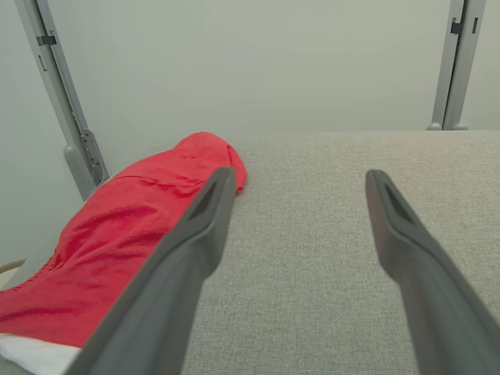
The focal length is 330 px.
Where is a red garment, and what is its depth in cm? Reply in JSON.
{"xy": [51, 310], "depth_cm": 22.5}
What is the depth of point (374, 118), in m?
0.877
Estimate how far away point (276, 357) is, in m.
0.212
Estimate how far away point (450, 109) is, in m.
0.859
